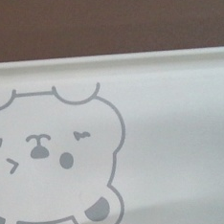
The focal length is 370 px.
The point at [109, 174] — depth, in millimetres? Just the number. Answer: 222
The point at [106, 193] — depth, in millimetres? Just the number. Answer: 220
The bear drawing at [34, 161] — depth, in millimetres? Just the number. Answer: 212
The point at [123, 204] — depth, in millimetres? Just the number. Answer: 221
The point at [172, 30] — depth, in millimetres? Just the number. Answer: 245
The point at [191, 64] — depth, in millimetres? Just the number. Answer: 241
